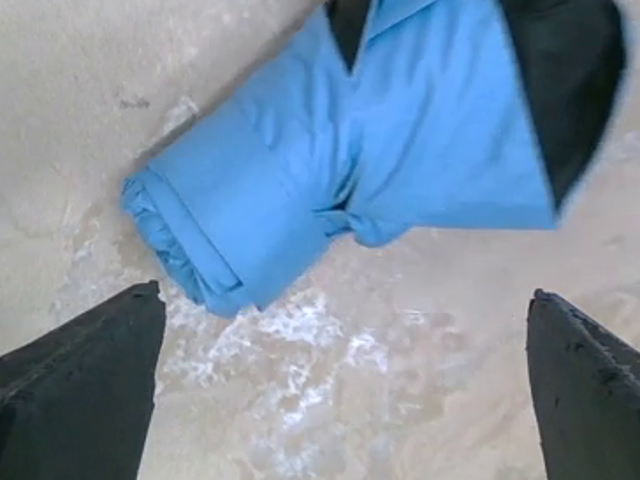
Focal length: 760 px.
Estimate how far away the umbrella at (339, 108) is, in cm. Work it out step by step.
Actual size ≈ 16.0 cm
Opposite edges: (148, 160), (627, 30)
Size in the image = √((627 - 148)² + (160 - 30)²) = 496 px
Depth = focal length × actual size / size in the image = 760 × 16.0 / 496 = 24.5 cm
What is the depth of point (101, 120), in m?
0.259
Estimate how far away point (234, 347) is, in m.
0.287
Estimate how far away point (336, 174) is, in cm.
23.4
